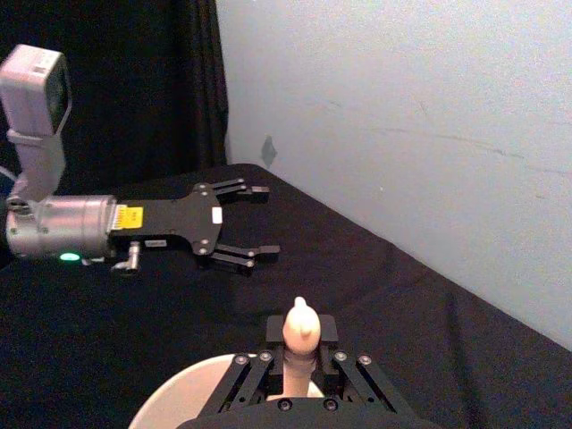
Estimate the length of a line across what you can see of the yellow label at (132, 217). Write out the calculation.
True span ~ 2.1 cm
Opposite edges: (117, 217), (142, 217)
Span in pixels = 142 - 117 = 25 px
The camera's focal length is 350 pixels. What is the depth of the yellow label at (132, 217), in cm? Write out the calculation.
Depth = focal length * true span / span in pixels = 350 * 2.1 / 25 = 29.4 cm
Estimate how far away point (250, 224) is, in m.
0.593
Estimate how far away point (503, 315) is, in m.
0.395
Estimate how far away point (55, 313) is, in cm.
39.9
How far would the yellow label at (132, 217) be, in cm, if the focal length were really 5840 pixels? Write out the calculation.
Depth = focal length * true span / span in pixels = 5840 * 2.1 / 25 = 490.6 cm
